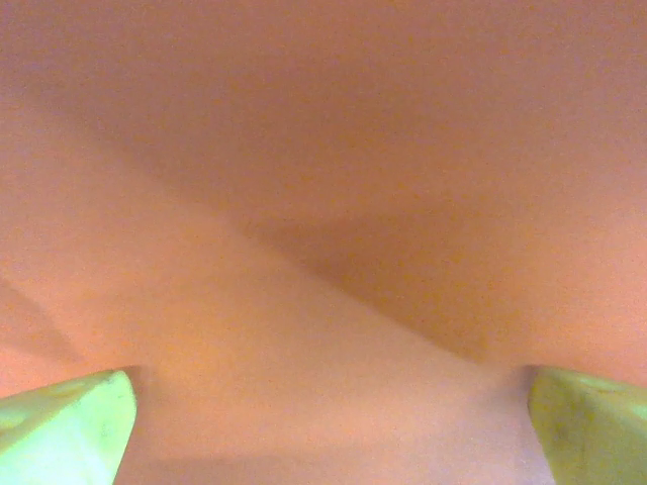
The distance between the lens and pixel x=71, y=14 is 75 mm.
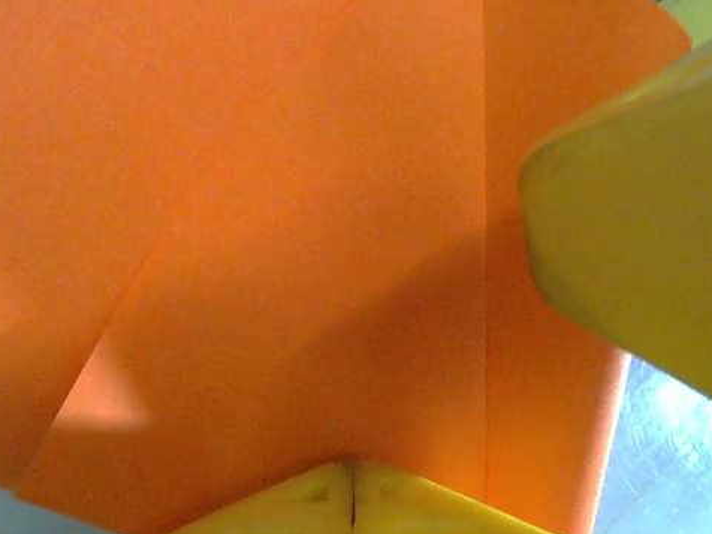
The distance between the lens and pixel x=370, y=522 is 71 mm.
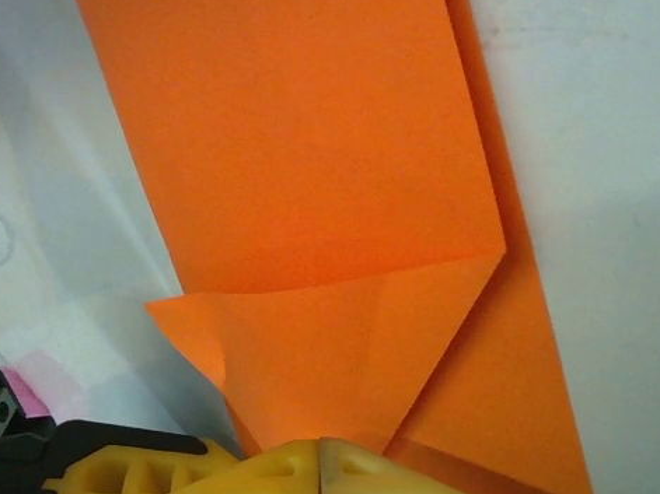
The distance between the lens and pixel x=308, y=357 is 115 mm.
